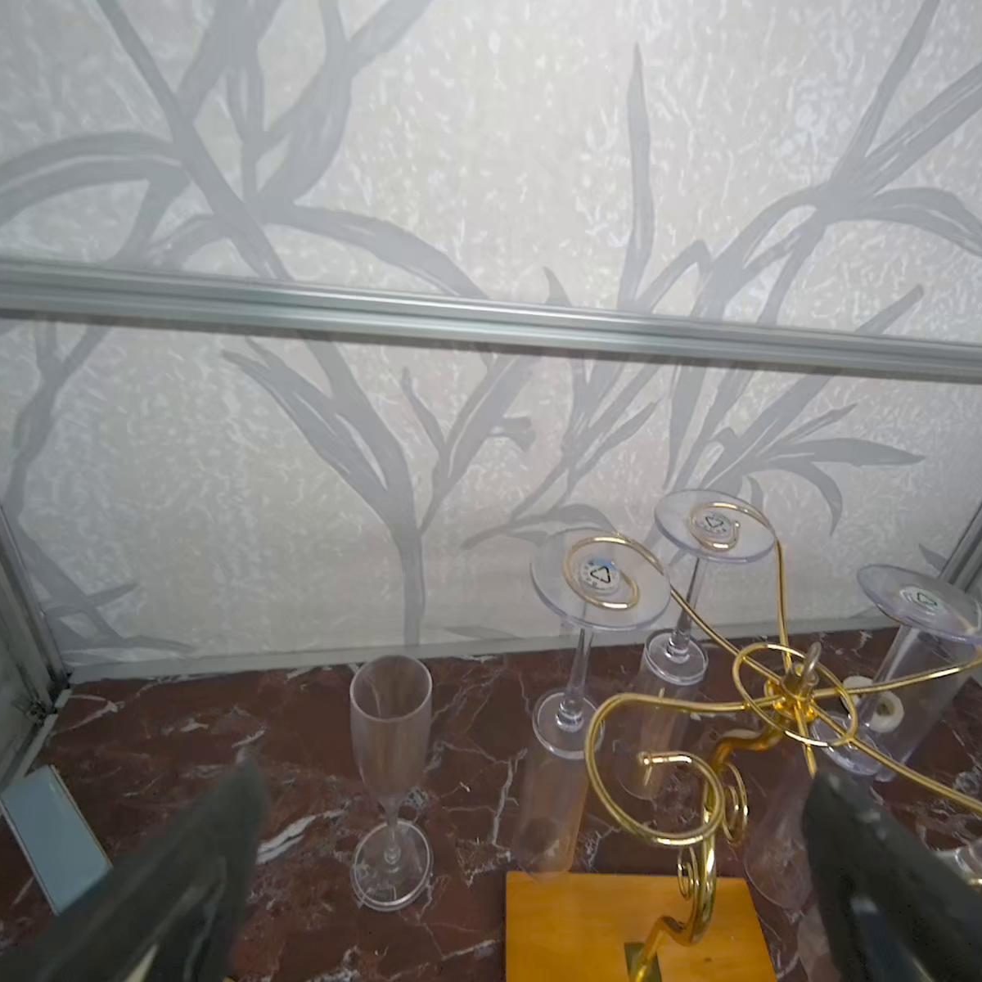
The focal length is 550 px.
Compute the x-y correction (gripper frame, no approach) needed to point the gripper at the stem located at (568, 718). 2.3 cm right, 17.7 cm down.
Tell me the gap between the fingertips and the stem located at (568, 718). About 25.0 cm.
